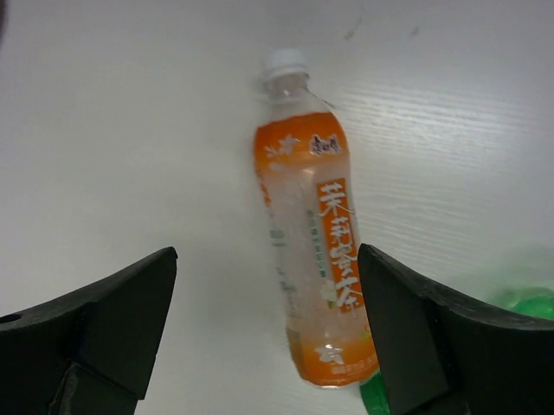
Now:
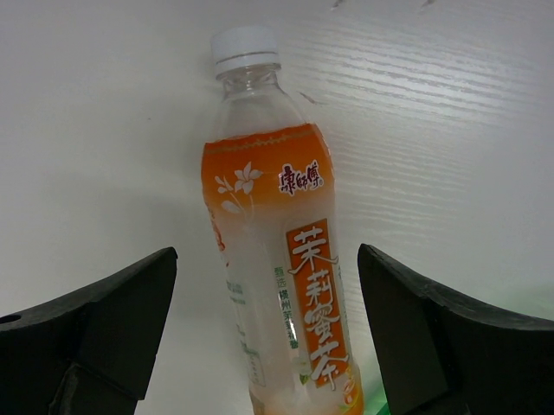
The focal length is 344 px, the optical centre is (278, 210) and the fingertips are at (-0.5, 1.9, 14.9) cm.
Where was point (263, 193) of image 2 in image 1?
[299, 154]
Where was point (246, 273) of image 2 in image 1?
[286, 216]
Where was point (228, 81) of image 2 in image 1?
[274, 87]
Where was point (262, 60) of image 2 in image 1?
[296, 69]
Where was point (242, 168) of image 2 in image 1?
[284, 138]
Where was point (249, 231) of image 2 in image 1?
[289, 183]
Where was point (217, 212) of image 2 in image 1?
[265, 173]
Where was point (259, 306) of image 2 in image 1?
[295, 244]
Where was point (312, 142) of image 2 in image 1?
[332, 122]
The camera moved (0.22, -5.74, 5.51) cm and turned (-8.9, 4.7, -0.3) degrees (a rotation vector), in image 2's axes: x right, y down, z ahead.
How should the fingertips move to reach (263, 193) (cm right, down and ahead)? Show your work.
In image 1: (299, 154)
Lens distortion: small
Corrected for the turn = (299, 154) rotated by (8.9, -4.7, 0.3) degrees = (271, 97)
Disparity in y = 97 - 193 = -96 px
Pixels from centre = 97 - 210 = -113 px
Depth = (focal length * move down - pixels from centre * move ahead) / disparity = (344 * (-5.74) - (-113) * 5.51) / (-96) = (-1974.56 - (-622.63)) / (-96) = -1351.93 / (-96) = 14.1 cm
Right of the camera = (x - centre x) * depth / focal length = (263 - 278) * 14.1 / 344 = -0.6 cm
Down from the camera = (y - centre y) * depth / focal length = (193 - 210) * 14.1 / 344 = -0.7 cm
From the fingertips = (right, down, depth) - fingertips = (-0.6, -0.7, 14.1) - (-0.5, 1.9, 14.9) = (-0.1, -2.6, -0.8) cm
Is that point where the fingertips would close? no
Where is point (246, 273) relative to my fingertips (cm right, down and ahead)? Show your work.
In image 1: (286, 216)
Lens distortion: small
Corrected for the turn = (286, 216) rotated by (8.9, -4.7, 0.3) degrees = (258, 162)
Disparity in y = 162 - 273 = -111 px
Pixels from centre = 162 - 210 = -48 px
Depth = (focal length * move down - pixels from centre * move ahead) / disparity = (344 * (-5.74) - (-48) * 5.51) / (-111) = (-1974.56 - (-264.48)) / (-111) = -1710.08 / (-111) = 15.4 cm
Right of the camera = (x - centre x) * depth / focal length = (246 - 278) * 15.4 / 344 = -1.4 cm
Down from the camera = (y - centre y) * depth / focal length = (273 - 210) * 15.4 / 344 = 2.8 cm
From the fingertips = (right, down, depth) - fingertips = (-1.4, 2.8, 15.4) - (-0.5, 1.9, 14.9) = (-0.9, 0.9, 0.5) cm
Is that point where the fingertips would close? yes
